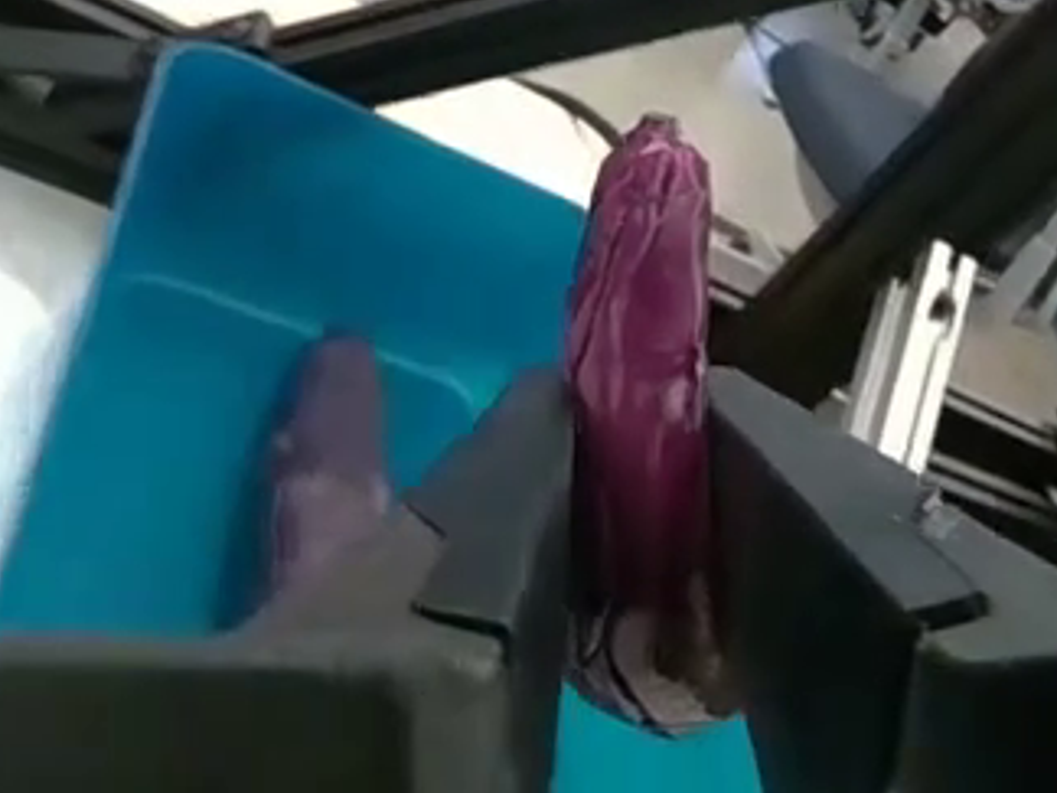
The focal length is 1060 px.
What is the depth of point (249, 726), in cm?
3.5
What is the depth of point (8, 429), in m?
0.22
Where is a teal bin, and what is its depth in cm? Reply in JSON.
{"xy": [311, 223], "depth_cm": 26.9}
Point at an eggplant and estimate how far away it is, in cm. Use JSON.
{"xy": [644, 657], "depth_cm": 9.3}
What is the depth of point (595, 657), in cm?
9.4
